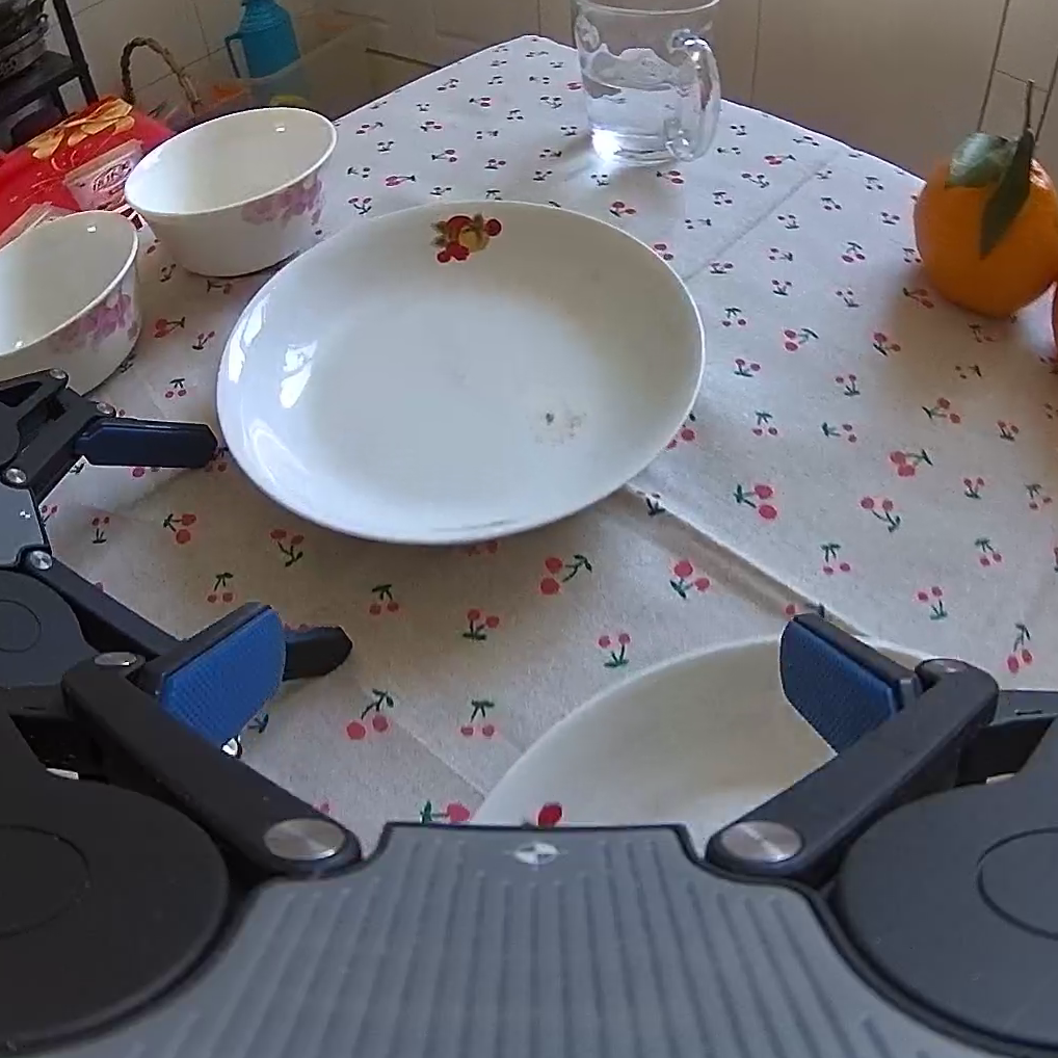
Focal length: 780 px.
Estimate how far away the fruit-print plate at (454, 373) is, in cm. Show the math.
Real size ≈ 18.0 cm
Opposite edges: (219, 373), (701, 373)
Size in pixels = 701 − 219 = 482 px
Depth = focal length × real size ÷ size in pixels = 780 × 18.0 ÷ 482 = 29.1 cm
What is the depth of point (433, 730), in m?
0.222
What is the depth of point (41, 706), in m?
0.079
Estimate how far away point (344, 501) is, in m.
0.267
